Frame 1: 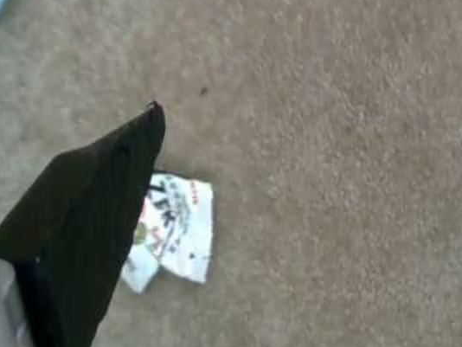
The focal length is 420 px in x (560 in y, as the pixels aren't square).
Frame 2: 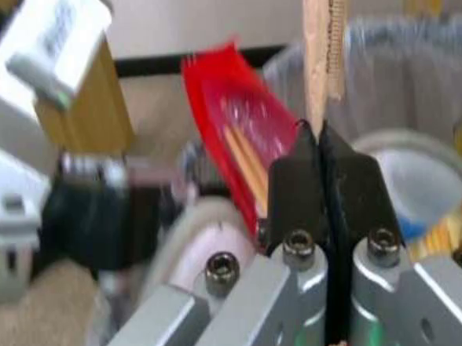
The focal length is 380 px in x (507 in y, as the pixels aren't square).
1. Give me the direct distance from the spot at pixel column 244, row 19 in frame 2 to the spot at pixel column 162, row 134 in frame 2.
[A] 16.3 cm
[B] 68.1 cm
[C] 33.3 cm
C
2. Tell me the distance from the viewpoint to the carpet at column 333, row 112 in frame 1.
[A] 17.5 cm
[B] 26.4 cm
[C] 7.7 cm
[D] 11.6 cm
B
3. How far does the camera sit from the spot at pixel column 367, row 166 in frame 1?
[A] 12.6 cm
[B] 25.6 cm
B
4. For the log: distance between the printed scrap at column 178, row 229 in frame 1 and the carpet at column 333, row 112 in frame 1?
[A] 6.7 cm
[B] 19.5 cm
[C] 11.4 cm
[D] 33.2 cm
C
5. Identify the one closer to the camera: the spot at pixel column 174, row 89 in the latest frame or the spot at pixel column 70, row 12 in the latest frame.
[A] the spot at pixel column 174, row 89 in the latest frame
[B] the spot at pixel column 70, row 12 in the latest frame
B
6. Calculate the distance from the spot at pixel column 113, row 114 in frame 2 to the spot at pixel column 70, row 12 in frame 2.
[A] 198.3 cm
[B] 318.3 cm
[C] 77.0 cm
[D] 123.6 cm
C
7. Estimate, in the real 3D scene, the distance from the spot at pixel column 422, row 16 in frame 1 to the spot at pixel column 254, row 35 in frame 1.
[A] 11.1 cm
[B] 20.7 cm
A
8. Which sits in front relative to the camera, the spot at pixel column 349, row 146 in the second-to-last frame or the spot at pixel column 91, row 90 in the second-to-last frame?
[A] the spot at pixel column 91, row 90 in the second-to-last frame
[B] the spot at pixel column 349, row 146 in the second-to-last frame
B
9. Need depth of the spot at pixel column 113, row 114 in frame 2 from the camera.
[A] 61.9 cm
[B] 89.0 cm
B
